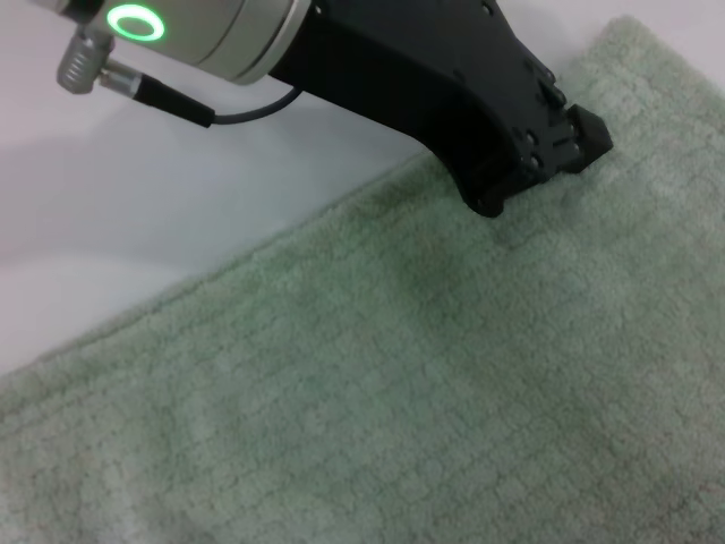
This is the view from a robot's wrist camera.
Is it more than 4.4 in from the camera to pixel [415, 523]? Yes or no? yes
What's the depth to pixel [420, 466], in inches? ~8.8 in
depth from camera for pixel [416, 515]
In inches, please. ~8.5 in
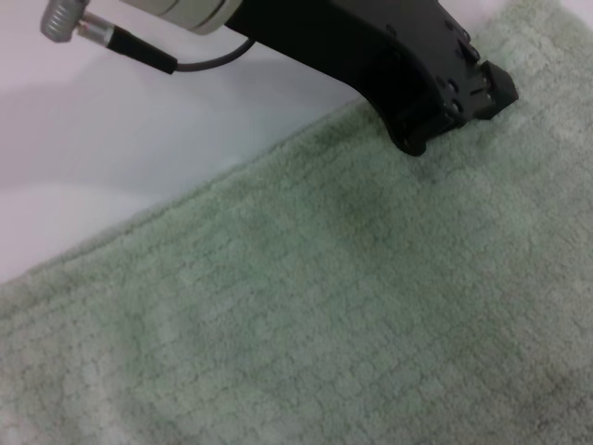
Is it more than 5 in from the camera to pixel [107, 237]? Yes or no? yes
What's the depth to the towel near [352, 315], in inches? ~8.7 in
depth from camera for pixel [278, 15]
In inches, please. ~7.5 in
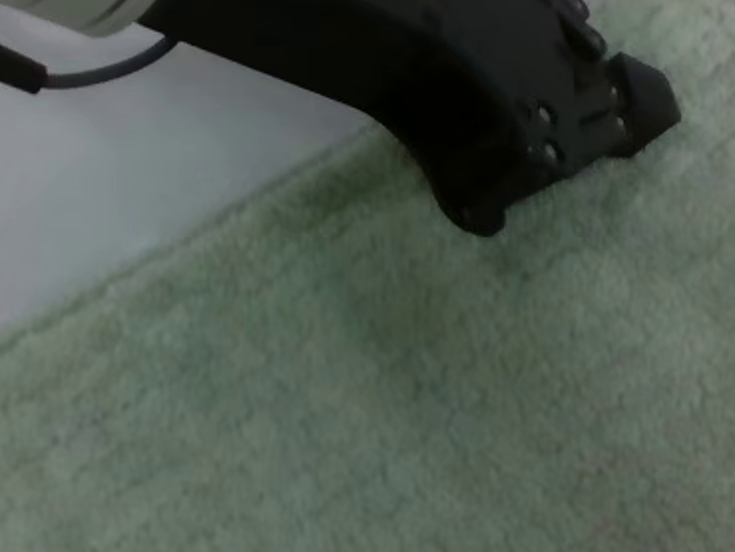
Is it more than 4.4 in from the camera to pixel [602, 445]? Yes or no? yes
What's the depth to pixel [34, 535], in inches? ~10.1 in
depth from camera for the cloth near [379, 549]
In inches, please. ~9.9 in
